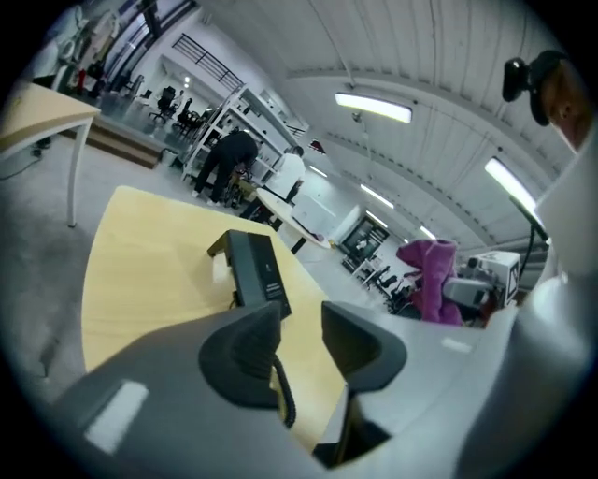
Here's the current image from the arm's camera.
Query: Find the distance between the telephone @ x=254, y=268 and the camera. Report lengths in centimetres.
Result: 25.7 cm.
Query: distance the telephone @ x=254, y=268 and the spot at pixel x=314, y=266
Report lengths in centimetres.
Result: 278.4 cm.
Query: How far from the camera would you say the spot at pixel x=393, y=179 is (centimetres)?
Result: 303.6 cm.
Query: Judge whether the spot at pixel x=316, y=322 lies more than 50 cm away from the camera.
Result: No.
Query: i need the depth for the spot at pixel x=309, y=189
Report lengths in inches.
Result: 209.5 in.
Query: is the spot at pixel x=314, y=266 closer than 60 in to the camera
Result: No.
